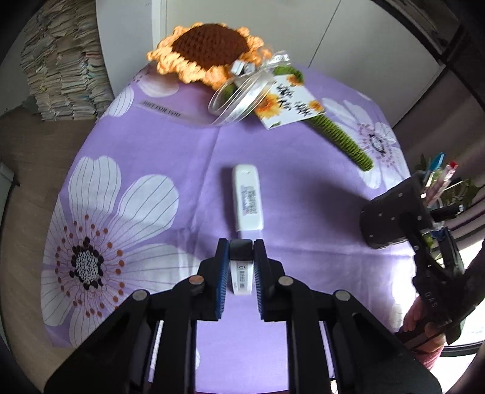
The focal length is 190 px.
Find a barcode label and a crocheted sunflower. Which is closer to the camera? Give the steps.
Barcode label: at (248, 192), depth ≈ 17.1 cm
Crocheted sunflower: at (199, 52), depth ≈ 20.6 cm
Compare the depths: 17.1 < 20.6
Closer: barcode label
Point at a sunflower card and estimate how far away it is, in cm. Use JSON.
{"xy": [288, 101], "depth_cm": 22.6}
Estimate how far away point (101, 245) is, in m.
0.14
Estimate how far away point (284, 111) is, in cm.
21.9
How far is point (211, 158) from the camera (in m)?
0.20
